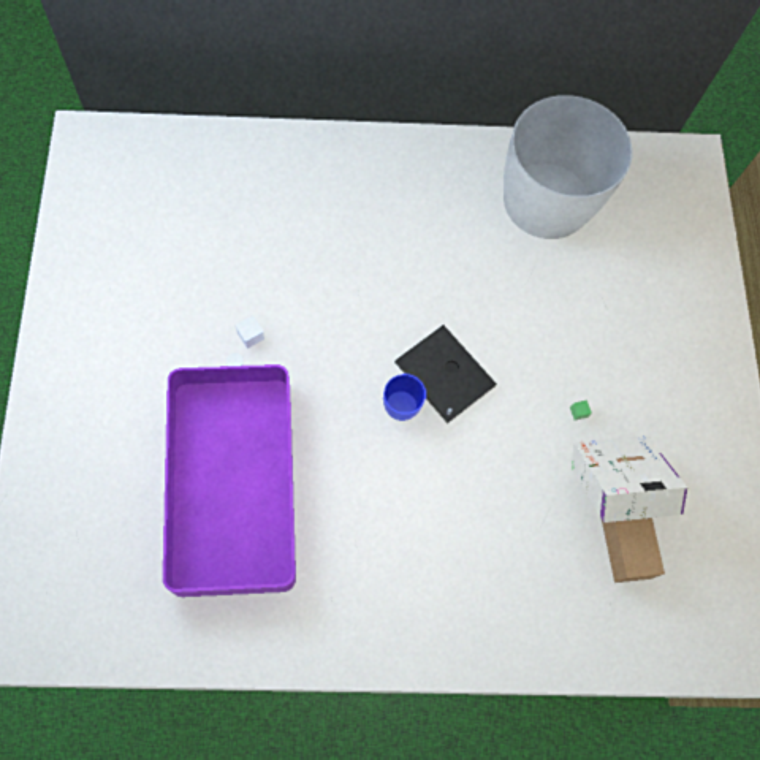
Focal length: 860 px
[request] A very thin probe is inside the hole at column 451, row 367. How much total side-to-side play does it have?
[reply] ~2 centimeters.
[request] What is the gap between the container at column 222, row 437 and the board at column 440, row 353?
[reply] ~14 centimeters.
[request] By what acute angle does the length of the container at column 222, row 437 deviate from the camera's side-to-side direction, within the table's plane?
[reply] ~86 deg.
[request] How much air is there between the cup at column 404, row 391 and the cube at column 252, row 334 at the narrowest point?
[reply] ~18 centimeters.
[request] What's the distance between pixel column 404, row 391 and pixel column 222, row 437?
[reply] ~24 centimeters.
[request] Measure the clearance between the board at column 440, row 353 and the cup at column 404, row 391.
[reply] ~1 centimeter.
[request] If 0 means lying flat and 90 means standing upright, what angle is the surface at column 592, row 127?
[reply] ~86 deg.
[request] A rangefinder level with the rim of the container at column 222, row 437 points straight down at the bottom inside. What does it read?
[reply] ~5 centimeters.
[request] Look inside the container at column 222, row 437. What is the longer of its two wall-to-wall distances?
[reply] ~27 centimeters.
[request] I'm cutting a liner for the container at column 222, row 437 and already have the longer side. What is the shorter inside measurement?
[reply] ~14 centimeters.
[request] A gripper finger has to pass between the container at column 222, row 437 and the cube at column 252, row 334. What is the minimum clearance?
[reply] ~4 centimeters.
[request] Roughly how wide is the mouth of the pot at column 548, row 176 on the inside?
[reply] ~15 centimeters.
